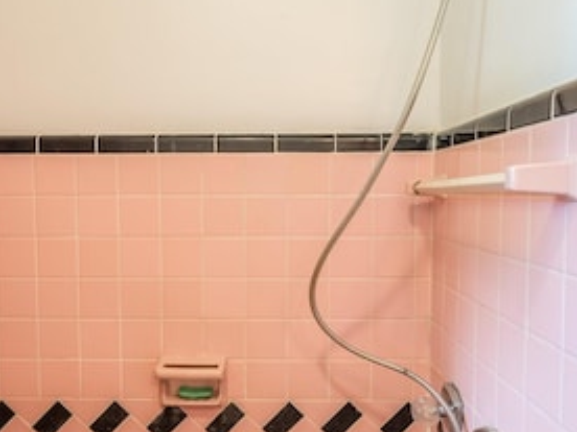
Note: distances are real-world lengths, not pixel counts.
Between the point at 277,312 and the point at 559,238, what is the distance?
670 millimetres

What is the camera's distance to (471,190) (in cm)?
80

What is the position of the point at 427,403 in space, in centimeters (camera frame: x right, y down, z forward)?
(29, 39, 122)

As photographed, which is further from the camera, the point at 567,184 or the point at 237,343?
the point at 237,343

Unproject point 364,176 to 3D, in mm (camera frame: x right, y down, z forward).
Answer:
(164, -97, 1183)

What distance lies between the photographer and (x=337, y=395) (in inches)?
49.2

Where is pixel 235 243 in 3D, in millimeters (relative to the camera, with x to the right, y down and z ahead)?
(-125, 53, 1179)

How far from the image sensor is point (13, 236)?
115 centimetres

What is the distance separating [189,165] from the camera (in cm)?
115

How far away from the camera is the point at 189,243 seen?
1.17m

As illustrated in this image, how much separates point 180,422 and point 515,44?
1.02 m

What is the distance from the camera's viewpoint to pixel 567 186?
2.04 ft

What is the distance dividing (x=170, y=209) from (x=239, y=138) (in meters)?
0.22

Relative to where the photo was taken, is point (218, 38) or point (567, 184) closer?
point (567, 184)

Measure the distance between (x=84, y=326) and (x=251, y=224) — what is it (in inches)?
17.4

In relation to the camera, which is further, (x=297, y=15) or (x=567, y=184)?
(x=297, y=15)

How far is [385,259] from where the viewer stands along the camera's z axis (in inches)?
47.8

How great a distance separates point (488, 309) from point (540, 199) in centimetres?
27

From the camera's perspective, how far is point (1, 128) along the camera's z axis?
114 cm

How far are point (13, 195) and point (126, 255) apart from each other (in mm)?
290

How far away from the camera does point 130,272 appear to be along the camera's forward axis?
1.17 meters
